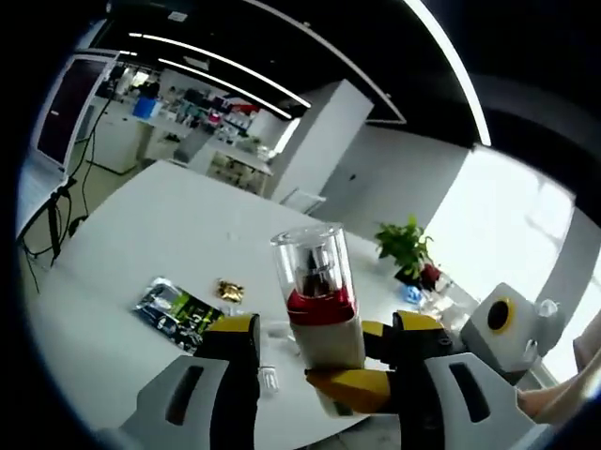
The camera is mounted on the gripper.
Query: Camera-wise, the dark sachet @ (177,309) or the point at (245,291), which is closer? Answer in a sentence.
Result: The dark sachet @ (177,309) and the point at (245,291) differ in depth, and the closer of them is the dark sachet @ (177,309).
